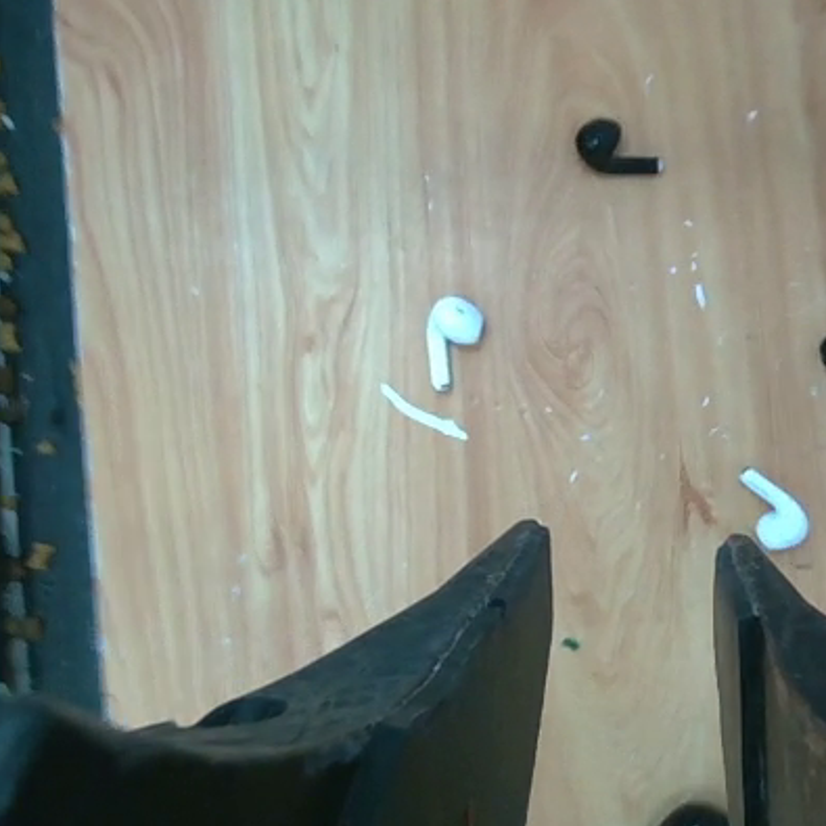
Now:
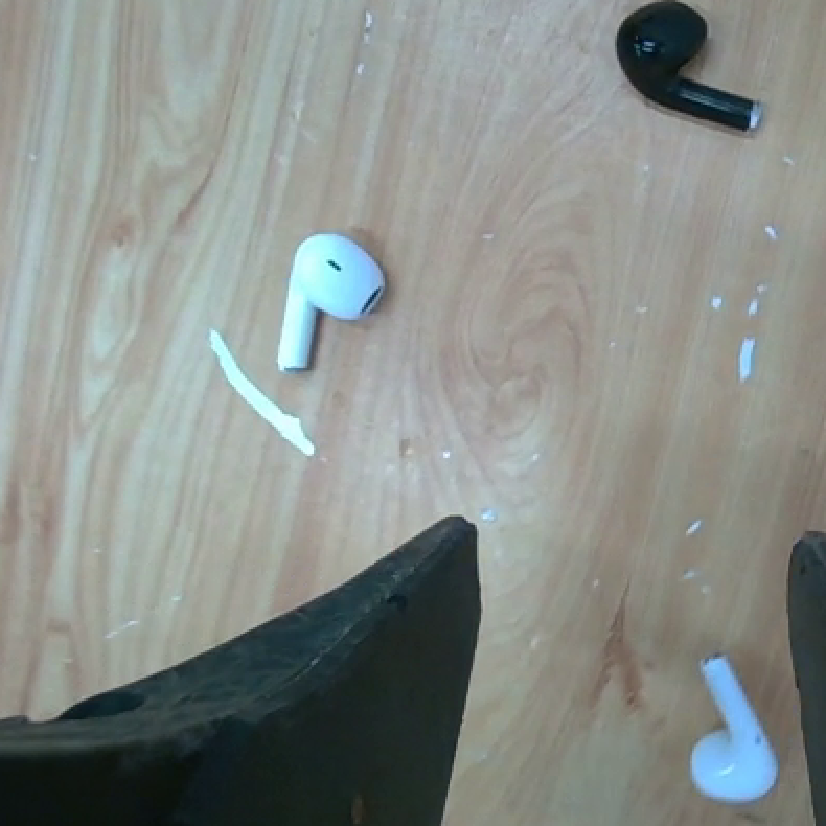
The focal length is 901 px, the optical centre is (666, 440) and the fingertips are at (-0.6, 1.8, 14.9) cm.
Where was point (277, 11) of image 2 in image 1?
[371, 188]
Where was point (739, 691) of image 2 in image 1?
[767, 481]
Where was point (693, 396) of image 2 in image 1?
[679, 326]
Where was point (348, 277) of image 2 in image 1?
[467, 317]
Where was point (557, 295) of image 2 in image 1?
[583, 295]
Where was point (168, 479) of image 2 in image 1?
[378, 487]
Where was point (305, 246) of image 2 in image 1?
[437, 307]
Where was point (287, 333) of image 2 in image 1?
[434, 366]
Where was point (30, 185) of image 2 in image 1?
[242, 335]
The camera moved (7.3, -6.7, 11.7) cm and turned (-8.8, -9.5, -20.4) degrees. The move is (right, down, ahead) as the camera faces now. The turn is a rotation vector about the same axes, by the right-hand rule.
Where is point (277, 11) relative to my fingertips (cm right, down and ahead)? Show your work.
Match in image 1: (371, 188)
Lens distortion: small
Corrected for the turn = (371, 188) rotated by (8.8, 9.5, 20.4) degrees = (646, -21)
Parallax in x = 646 - 277 = 369 px
Pixels from centre = 646 - 666 = -20 px
Depth = (focal length · move right - pixels from centre · move ahead) / parallax = (901 · 7.3 - (-20) · 11.7) / 369 = (6577.3 - (-234)) / 369 = 6811.3 / 369 = 18.5 cm
Right of the camera = (x - centre x) · depth / focal length = (277 - 666) · 18.5 / 901 = -8.0 cm
Down from the camera = (y - centre y) · depth / focal length = (11 - 440) · 18.5 / 901 = -8.8 cm
From the fingertips = (right, down, depth) - fingertips = (-8.0, -8.8, 18.5) - (-0.6, 1.8, 14.9) = (-7.4, -10.6, 3.6) cm
If I closed now, would that point be between the fingertips? no
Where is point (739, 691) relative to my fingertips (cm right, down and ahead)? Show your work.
Match in image 1: (767, 481)
Lens distortion: small
Corrected for the turn = (767, 481) rotated by (8.8, 9.5, 20.4) degrees = (923, 405)
Parallax in y = 405 - 691 = -286 px
Pixels from centre = 405 - 440 = -35 px
Depth = (focal length · move down - pixels from centre · move ahead) / parallax = (901 · (-6.7) - (-35) · 11.7) / (-286) = (-6036.7 - (-409.5)) / (-286) = -5627.2 / (-286) = 19.7 cm
Right of the camera = (x - centre x) · depth / focal length = (739 - 666) · 19.7 / 901 = 1.6 cm
Down from the camera = (y - centre y) · depth / focal length = (691 - 440) · 19.7 / 901 = 5.5 cm
From the fingertips = (right, down, depth) - fingertips = (1.6, 5.5, 19.7) - (-0.6, 1.8, 14.9) = (2.2, 3.7, 4.8) cm
If I closed now, would that point be between the fingertips? no
